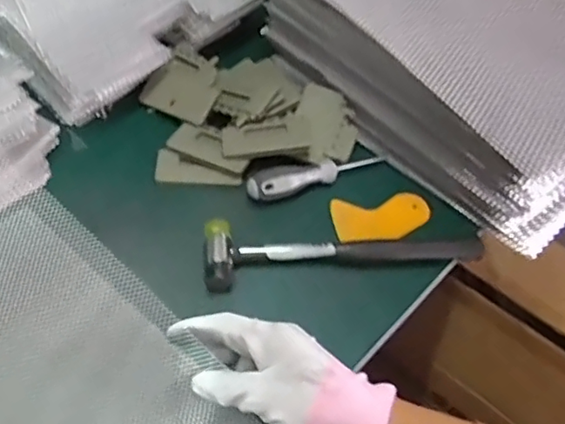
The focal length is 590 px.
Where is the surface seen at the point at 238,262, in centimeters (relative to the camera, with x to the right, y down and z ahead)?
(-4.0, 4.5, 51.3)

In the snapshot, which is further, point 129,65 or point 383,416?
point 129,65

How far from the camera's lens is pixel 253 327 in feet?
1.250

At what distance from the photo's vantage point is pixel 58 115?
2.005 feet

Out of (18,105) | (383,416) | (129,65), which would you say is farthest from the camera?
(129,65)

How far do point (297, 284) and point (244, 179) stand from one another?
11.8 cm

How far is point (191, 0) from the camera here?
2.065 feet

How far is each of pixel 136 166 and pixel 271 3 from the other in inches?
8.83

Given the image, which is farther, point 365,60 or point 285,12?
point 285,12

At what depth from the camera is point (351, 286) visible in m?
0.534

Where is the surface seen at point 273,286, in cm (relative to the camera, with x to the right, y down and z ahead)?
(-0.9, 6.7, 52.6)

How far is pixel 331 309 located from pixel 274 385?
7.12 inches

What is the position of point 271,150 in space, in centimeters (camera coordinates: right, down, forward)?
(-1.3, -5.9, 58.2)

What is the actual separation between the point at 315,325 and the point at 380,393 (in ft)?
0.526

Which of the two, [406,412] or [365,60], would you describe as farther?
[365,60]

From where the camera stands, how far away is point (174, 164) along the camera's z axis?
0.577 metres

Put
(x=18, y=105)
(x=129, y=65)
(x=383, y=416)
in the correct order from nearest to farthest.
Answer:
(x=383, y=416)
(x=18, y=105)
(x=129, y=65)

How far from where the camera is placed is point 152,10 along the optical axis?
2.029 ft

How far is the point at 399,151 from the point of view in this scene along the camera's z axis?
602 millimetres

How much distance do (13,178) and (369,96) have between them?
35.2 centimetres

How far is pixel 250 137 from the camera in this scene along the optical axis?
58.9cm

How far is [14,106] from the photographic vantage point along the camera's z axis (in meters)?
0.523

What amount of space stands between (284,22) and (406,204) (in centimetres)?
23.2
